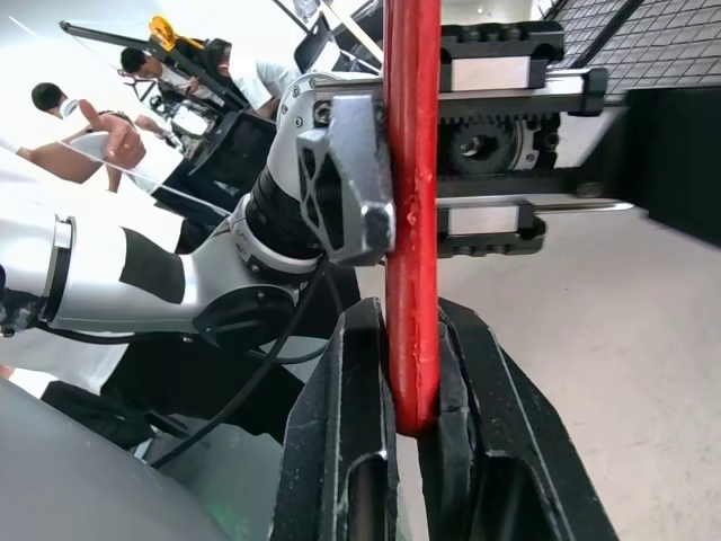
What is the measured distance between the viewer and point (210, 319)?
292 mm

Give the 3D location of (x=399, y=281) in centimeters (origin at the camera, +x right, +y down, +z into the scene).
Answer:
(0.6, 0.2, 6.4)

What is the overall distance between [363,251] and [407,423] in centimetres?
2.7

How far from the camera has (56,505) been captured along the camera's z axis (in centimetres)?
17.1

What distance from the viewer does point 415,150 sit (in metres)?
0.062

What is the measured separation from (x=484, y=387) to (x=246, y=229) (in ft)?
0.769

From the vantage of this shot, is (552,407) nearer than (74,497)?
Yes

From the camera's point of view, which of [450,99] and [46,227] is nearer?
[450,99]

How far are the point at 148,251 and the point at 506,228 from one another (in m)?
0.241

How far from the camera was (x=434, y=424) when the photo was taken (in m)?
0.067

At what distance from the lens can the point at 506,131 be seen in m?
0.114

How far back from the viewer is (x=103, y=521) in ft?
0.593

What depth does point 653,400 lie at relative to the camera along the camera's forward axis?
168 millimetres

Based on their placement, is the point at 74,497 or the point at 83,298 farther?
the point at 83,298

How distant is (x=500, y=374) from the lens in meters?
0.068

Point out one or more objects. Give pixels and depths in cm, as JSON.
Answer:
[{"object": "red bottle opener", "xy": [411, 224], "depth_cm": 6.3}]

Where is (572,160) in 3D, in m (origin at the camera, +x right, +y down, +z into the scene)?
(0.060, -0.030, 0.125)

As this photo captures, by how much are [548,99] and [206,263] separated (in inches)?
9.57
